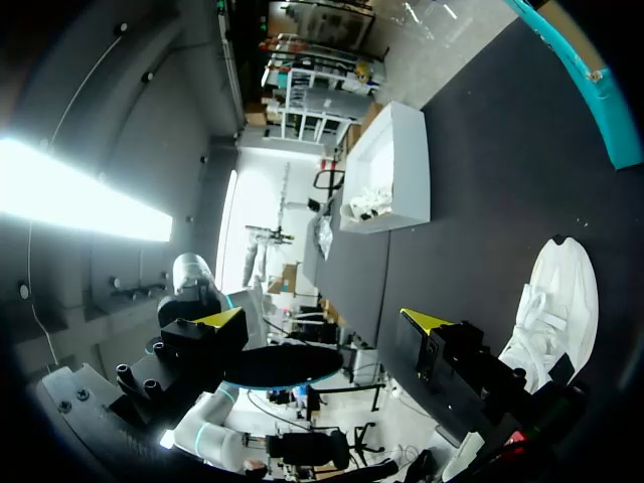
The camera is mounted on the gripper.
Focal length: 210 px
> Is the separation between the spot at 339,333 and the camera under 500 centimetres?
yep
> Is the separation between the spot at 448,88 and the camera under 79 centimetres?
yep
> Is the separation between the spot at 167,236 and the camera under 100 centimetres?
nope
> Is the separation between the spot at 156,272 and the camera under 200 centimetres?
nope
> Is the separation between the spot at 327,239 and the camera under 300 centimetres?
yep
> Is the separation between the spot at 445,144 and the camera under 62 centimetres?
yep
